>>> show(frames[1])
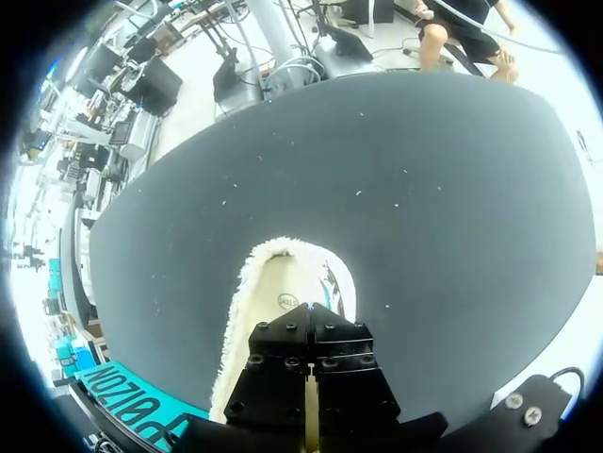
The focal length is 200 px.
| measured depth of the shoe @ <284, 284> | 0.11 meters |
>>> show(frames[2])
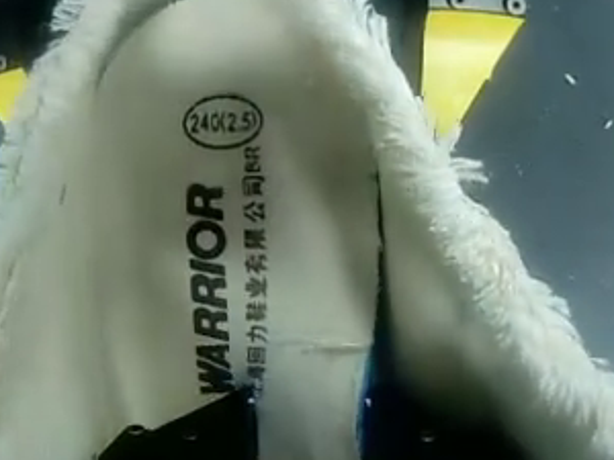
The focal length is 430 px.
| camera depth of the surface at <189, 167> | 0.10 meters |
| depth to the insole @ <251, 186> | 0.10 meters |
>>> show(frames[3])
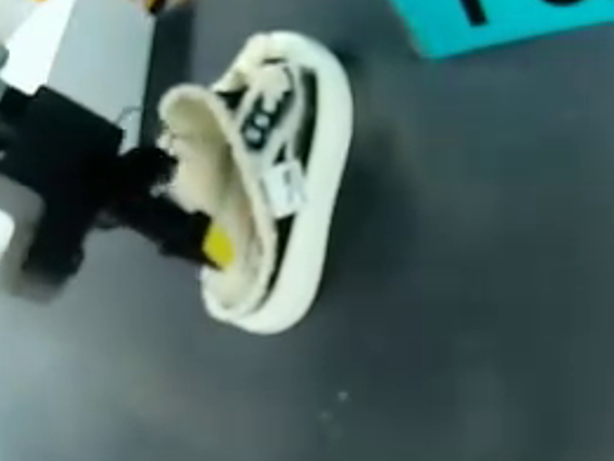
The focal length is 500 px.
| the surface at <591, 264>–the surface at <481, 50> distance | 0.19 meters |
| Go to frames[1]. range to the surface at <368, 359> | 0.07 meters |
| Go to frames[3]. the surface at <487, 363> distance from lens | 0.28 meters |
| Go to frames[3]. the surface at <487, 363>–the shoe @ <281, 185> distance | 0.18 meters |
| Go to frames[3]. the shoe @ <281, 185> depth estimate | 0.34 meters |
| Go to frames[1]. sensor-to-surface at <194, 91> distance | 1.23 meters |
